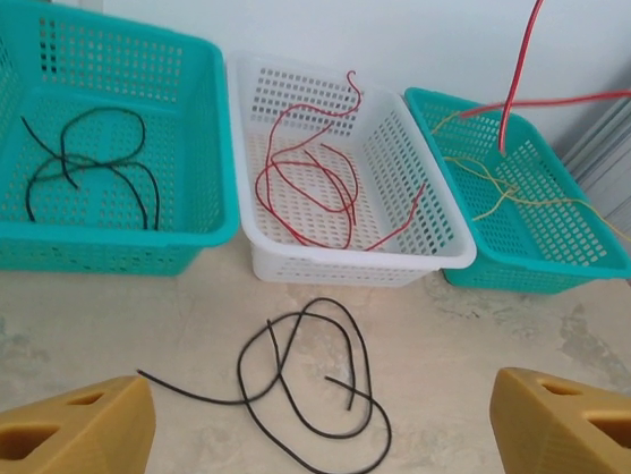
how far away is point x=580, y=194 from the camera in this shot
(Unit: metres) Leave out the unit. 0.662
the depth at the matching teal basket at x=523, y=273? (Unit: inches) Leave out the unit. 21.7
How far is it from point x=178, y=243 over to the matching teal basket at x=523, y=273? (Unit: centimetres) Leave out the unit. 42.2
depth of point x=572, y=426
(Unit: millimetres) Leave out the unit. 67
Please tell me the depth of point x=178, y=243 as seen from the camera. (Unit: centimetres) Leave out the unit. 35.9
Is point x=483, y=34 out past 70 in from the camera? Nope.
